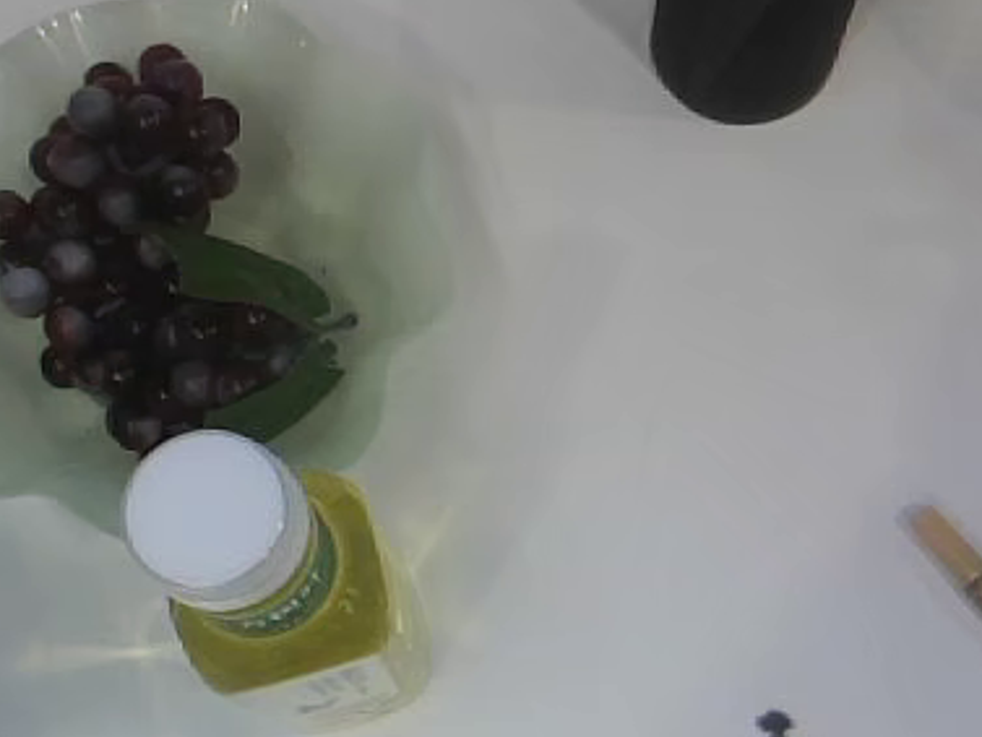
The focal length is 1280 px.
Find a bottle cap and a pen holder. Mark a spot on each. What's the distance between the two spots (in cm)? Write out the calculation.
Bottle cap: pixel (217, 519), depth ≈ 29.5 cm
Pen holder: pixel (751, 27), depth ≈ 48.8 cm
Gap in the image plane ≈ 24.2 cm
Depth gap = 48.8 − 29.5 = 19.3 cm
Straight-line distance = √(gap in the image plane² + depth gap²) = √(24.2² + 19.3²) = 31.0 cm
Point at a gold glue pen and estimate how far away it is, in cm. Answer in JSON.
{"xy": [970, 571], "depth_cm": 48.3}
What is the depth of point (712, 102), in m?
0.541
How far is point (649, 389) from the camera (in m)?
0.517
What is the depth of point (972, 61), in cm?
55.4
